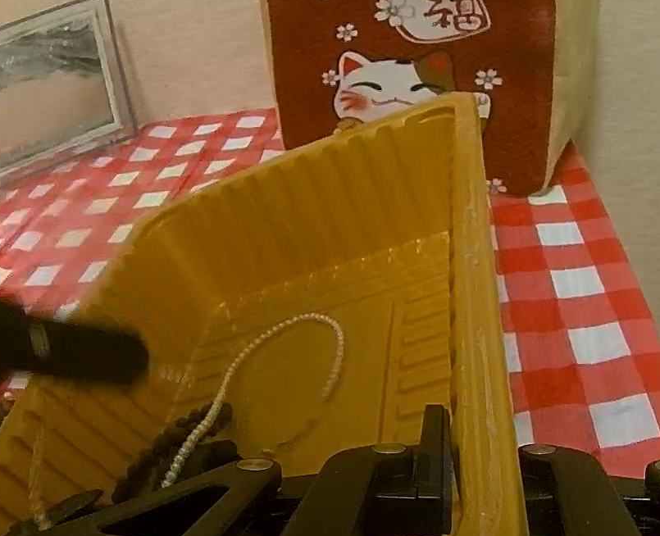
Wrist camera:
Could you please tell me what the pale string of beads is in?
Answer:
The yellow tray.
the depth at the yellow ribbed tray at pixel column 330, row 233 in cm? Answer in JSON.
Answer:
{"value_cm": 33.0}
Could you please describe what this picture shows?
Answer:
A yellow ribbed tray holding strings of beads sits on a red and white checked tablecloth, with a red cat-patterned item and a framed picture behind it and black gripper parts in the foreground.
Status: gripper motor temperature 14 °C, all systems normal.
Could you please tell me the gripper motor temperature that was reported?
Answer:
14 °C
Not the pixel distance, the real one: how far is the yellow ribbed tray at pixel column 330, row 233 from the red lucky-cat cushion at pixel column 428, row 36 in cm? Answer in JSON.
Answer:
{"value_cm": 16.9}
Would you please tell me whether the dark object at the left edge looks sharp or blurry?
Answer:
It looks blurry.
